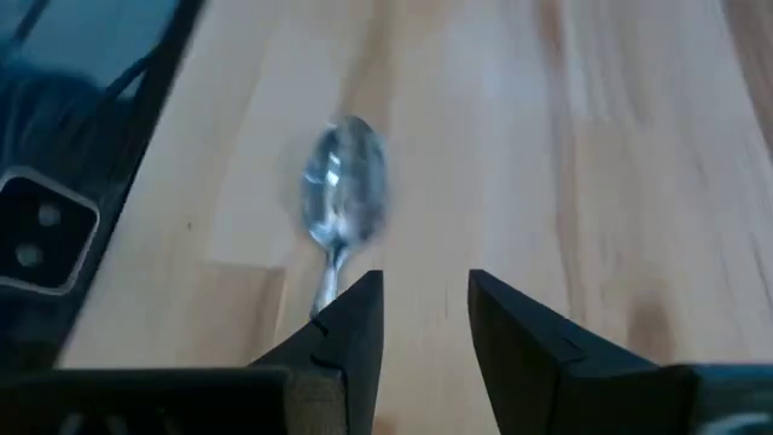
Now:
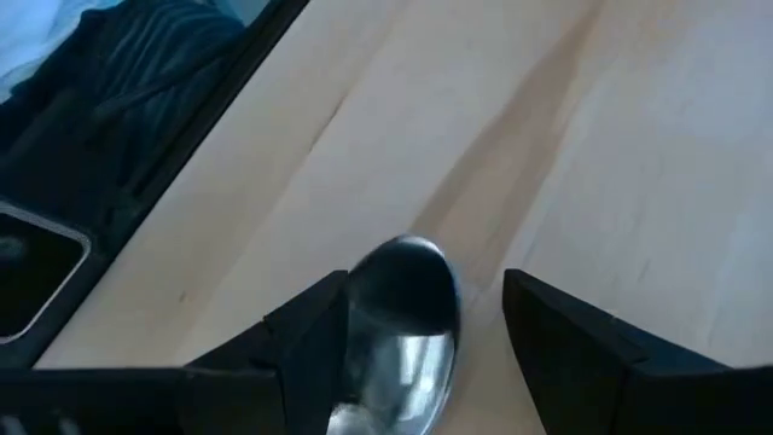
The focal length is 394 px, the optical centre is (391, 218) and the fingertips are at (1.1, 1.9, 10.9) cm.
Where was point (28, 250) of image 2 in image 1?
[62, 215]
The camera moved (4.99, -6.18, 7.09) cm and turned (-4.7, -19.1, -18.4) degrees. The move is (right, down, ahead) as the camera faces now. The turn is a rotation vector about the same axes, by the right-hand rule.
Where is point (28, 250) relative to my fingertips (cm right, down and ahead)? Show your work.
Same point in image 1: (62, 215)
Lens distortion: small
Without the rotation = (62, 215) rotated by (4.7, 19.1, 18.4) degrees = (256, 118)
Disparity in x = 256 - 28 = 228 px
Pixels from centre = 256 - 391 = -135 px
Depth = (focal length × move right - pixels from centre × move ahead) / disparity = (394 × 4.99 - (-135) × 7.09) / 228 = (1966.06 - (-957.15)) / 228 = 2923.21 / 228 = 12.8 cm
Right of the camera ≈ -12.0 cm
Down from the camera ≈ 1.1 cm
From the fingertips = (right, down, depth) - fingertips = (-12.0, 1.1, 12.8) - (1.1, 1.9, 10.9) = (-13.1, -0.8, 1.9) cm
Is that point where the fingertips would close? no
